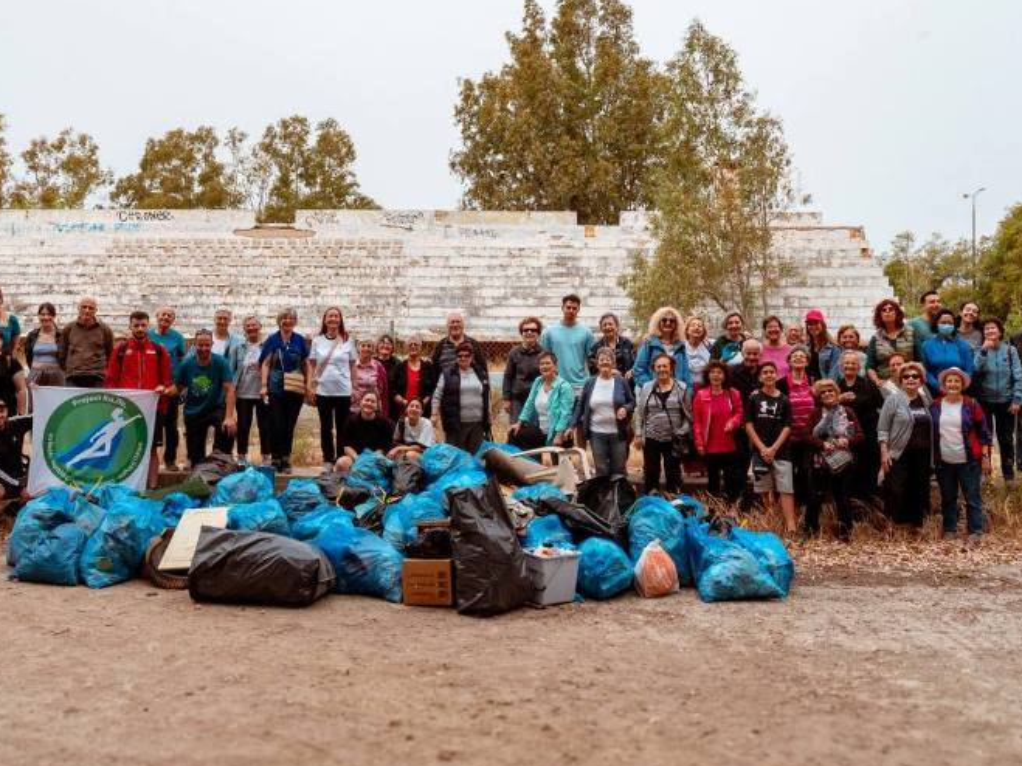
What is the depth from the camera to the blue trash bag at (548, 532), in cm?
721.1
